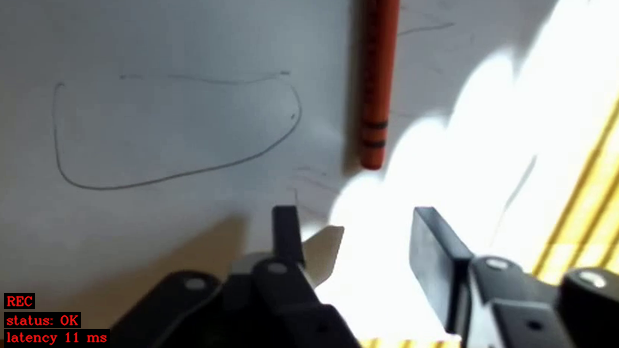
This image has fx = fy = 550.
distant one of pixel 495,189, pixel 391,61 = pixel 495,189
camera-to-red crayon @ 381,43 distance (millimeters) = 155
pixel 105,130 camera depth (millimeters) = 148
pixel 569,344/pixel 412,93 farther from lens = pixel 412,93
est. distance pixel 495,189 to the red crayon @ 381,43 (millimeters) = 75
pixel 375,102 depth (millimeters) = 163
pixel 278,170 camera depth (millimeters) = 170
